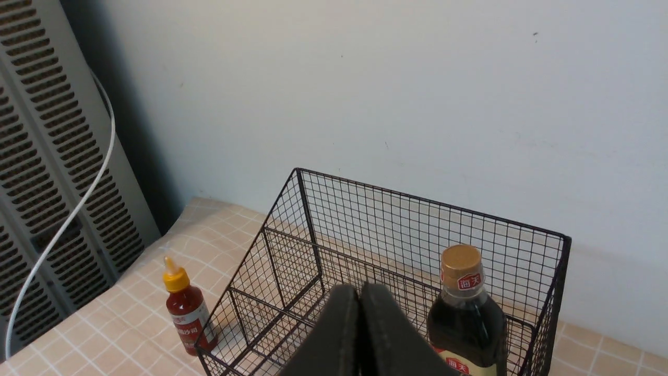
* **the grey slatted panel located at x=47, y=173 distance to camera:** 86.2 centimetres
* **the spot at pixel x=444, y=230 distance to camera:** 67.1 centimetres
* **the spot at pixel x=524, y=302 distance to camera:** 65.9 centimetres
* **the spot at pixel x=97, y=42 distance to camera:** 96.9 centimetres
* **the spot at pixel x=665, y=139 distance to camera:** 45.7 centimetres
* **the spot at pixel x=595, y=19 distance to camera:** 44.0 centimetres
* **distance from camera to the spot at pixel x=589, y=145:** 50.3 centimetres
